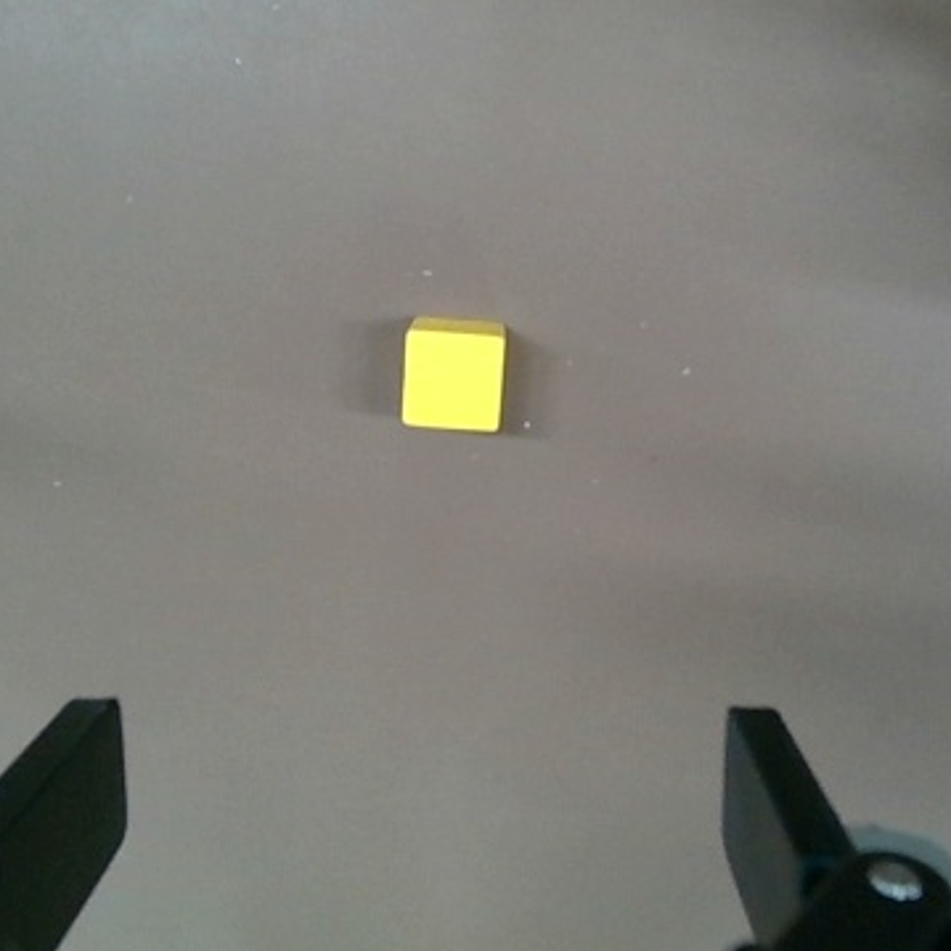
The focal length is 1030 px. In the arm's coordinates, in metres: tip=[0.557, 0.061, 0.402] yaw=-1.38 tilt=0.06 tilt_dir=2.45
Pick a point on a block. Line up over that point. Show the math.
Block: at (454, 374)
Going straight down, the gripper lands at: (510, 352)
Error right in the image ≈ -0.026 m
Error up in the image ≈ -0.004 m
Image right, in the arm's axes = (cos(yaw), sin(yaw)) = (cos(-1.38), sin(-1.38)) = (0.190, -0.982)
Image up, in the arm's axes = (-sin(yaw), cos(yaw)) = (0.982, 0.190)
Move = error right · image right + error up · image up = -0.026 · (0.190, -0.982) + (-0.004) · (0.982, 0.190) = (-0.009, 0.025) m
Target = tip + move = (0.557, 0.061) + (-0.009, 0.025) = (0.548, 0.086) m
Distance to move = √((-0.009)² + 0.025²) = 0.027 m
Lined up before the move (within 0.02 m)? 0.027 ≥ 0.02, so no
